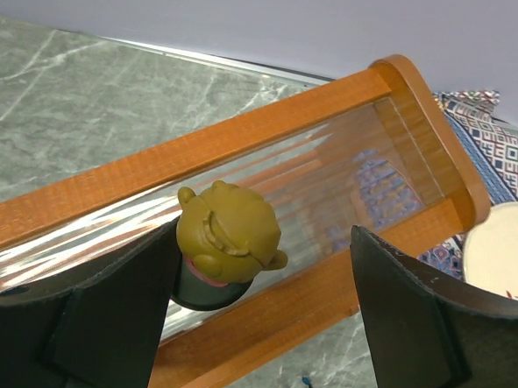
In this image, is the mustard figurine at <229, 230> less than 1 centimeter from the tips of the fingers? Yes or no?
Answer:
no
